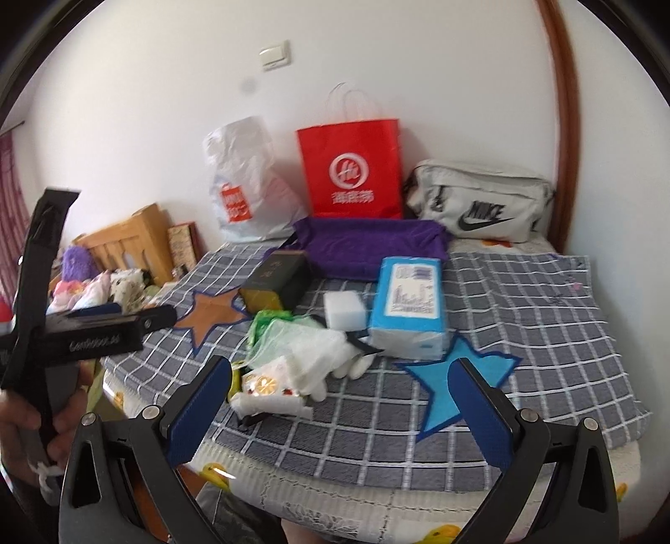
Operator: Camera distance of the point at (402, 217)?
Robot: Somewhere near 24.0 inches.
Operator: quick q: the point at (262, 460) farther from cam than the point at (180, 167)?
Robot: No.
Operator: Please tell me whether the point at (559, 304) or the point at (250, 208) is farther from the camera.
Robot: The point at (250, 208).
Operator: How far does the point at (512, 351) lie from the point of view of this shot?
Robot: Its depth is about 11.0 inches.
Operator: Check whether the distance from the camera to the point at (354, 386) exceeds 6.2 inches.
Robot: Yes.
Operator: Give an estimate of the distance between the point at (180, 167) and the point at (250, 208).
Robot: Somewhere around 19.9 inches.
Operator: Straight-line distance, the point at (262, 460) to the point at (402, 217)?
Robot: roughly 22.7 inches
Operator: How far would I have to move to get from the point at (512, 351) to the point at (354, 386) in a straight line?
Robot: The distance is about 8.5 inches.
